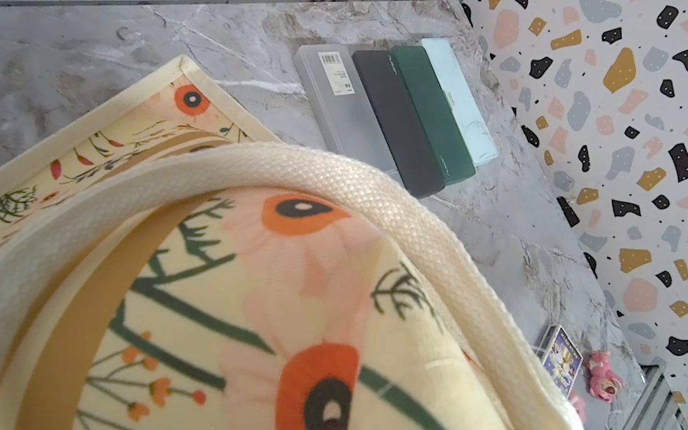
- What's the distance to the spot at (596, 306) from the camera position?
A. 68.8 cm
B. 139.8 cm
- A
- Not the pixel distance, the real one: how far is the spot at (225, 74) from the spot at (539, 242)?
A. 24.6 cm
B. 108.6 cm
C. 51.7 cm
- C
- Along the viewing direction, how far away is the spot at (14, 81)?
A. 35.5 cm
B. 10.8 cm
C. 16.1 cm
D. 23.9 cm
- A
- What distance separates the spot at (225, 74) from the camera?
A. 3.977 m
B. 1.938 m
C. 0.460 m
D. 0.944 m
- C
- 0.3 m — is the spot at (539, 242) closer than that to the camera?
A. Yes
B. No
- B
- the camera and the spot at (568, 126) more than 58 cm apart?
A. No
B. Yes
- B
